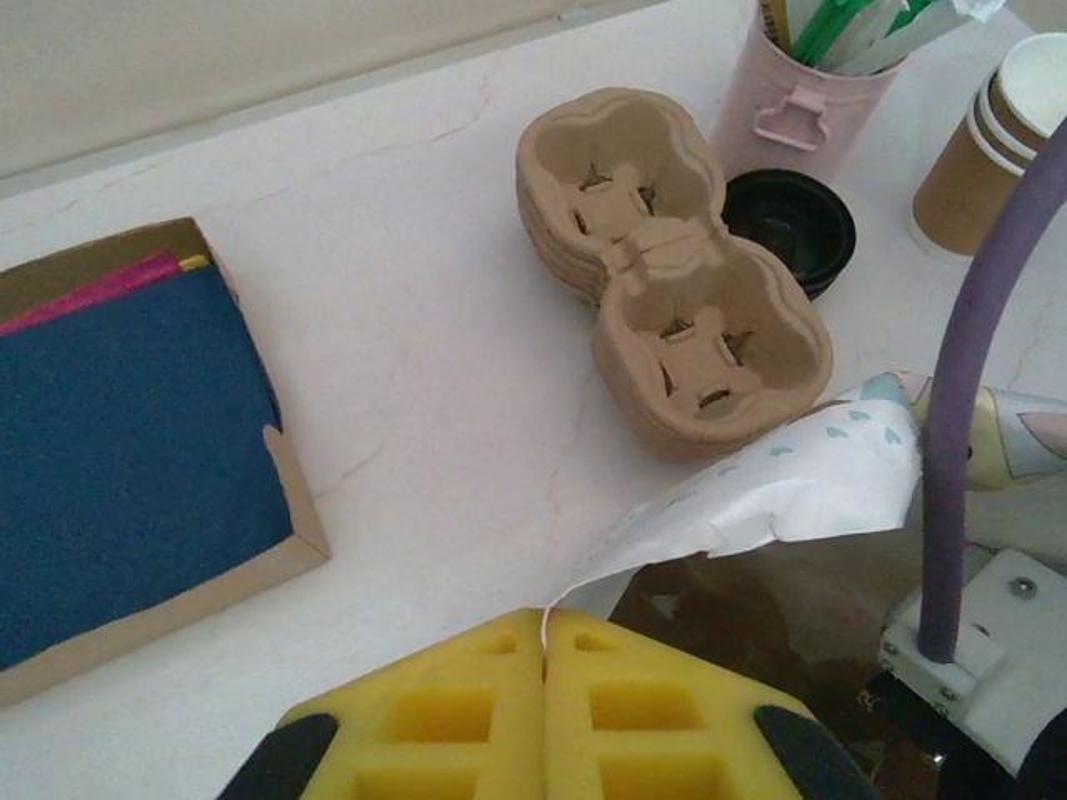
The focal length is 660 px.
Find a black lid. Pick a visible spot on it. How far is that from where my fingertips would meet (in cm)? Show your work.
Where the fingertips would meet: at (545, 643), depth ≈ 9.4 cm
Black lid: at (787, 229), depth ≈ 42.2 cm
Forward = object depth - fingertip depth = 42.2 - 9.4 = 32.8 cm
Right of the fingertips ≈ 16.2 cm
Down from the fingertips ≈ -14.5 cm
Distance = √(forward² + right² + down²) = √(32.8² + 16.2² + (-14.5)²) = 39.4 cm
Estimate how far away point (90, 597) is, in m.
0.326
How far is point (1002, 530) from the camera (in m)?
0.177
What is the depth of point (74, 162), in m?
0.472
